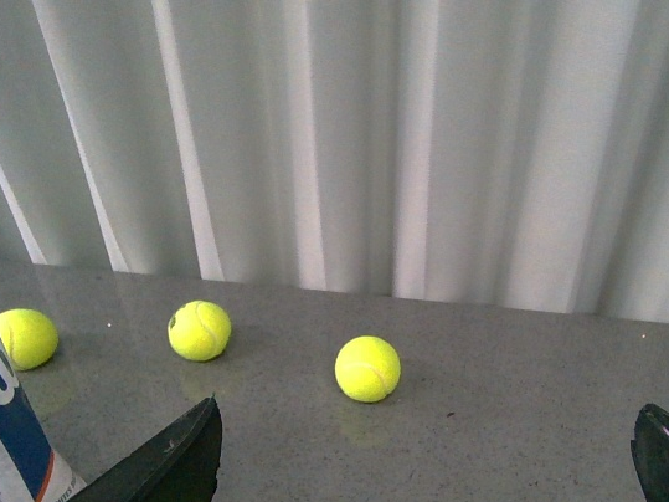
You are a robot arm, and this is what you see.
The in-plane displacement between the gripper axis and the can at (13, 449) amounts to 21 centimeters to the left and 13 centimeters down.
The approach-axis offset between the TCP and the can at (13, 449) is 12 centimeters.
